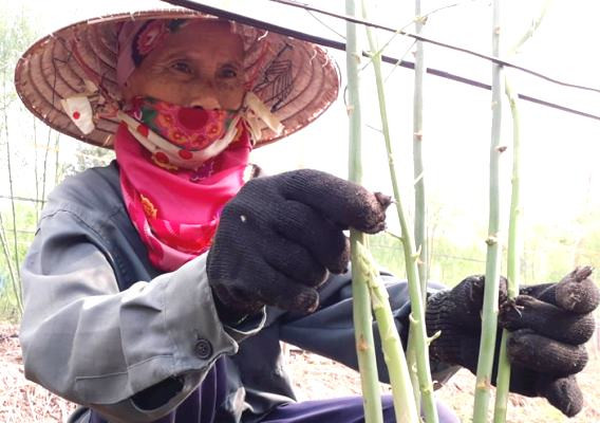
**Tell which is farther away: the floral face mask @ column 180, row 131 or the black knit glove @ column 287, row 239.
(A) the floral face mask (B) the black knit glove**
A

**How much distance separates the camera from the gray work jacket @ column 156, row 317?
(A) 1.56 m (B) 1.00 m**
B

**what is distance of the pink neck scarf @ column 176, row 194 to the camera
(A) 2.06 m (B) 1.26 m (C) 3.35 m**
B

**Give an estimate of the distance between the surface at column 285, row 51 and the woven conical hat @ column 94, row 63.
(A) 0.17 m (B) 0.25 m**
B

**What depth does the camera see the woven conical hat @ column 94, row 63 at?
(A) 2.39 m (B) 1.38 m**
B

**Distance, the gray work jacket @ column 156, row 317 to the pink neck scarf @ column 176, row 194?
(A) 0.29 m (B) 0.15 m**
A

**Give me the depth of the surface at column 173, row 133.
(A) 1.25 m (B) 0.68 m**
A

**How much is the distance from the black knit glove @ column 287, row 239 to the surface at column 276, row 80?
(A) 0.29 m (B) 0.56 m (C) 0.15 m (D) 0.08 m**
B

